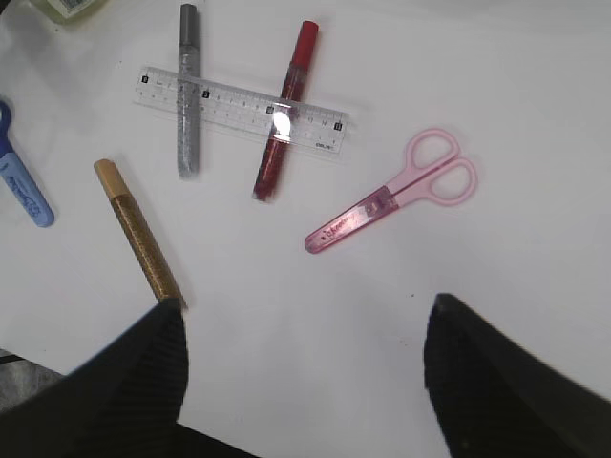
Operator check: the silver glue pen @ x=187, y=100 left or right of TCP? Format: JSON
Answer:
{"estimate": "left"}
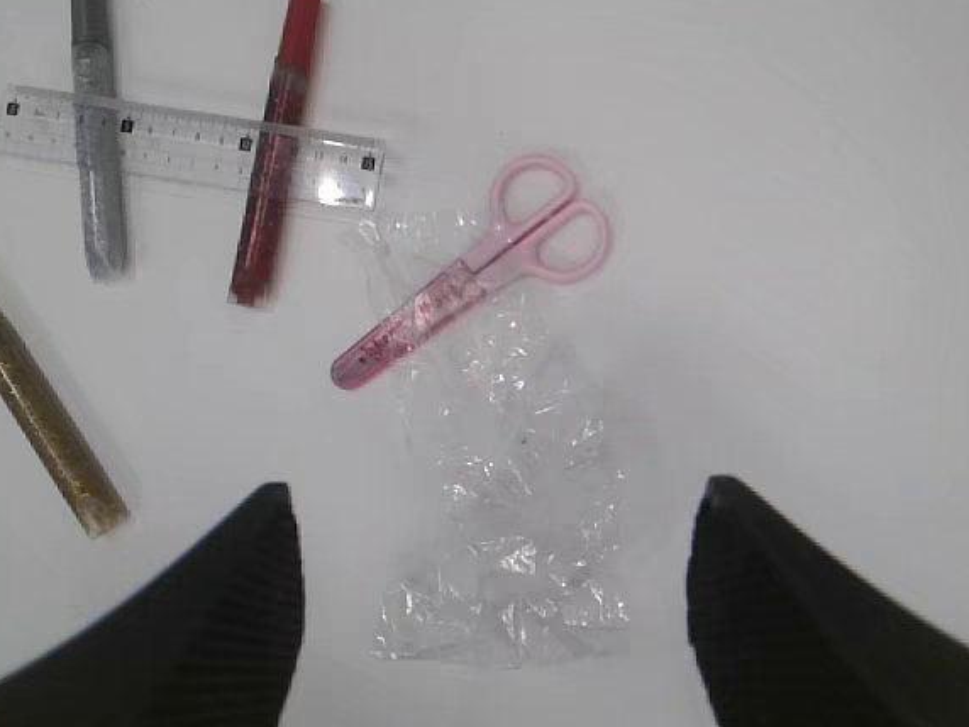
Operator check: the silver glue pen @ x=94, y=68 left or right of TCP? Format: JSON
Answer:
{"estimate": "left"}
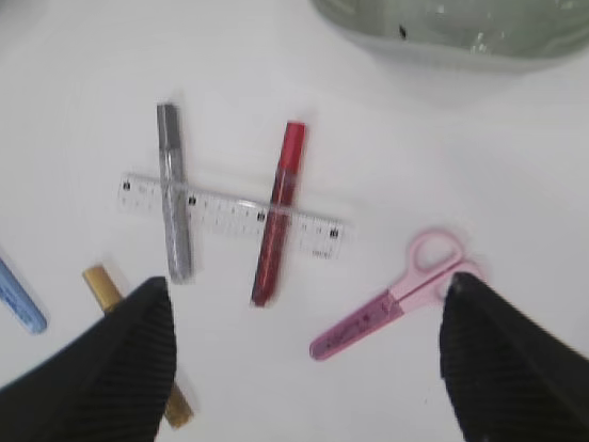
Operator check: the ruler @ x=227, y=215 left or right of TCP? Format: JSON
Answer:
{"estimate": "left"}
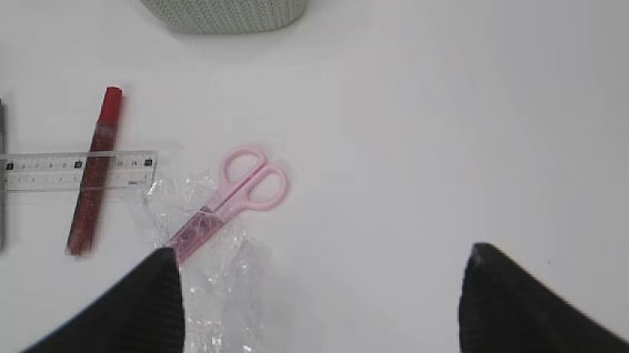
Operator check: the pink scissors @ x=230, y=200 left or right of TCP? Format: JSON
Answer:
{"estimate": "left"}
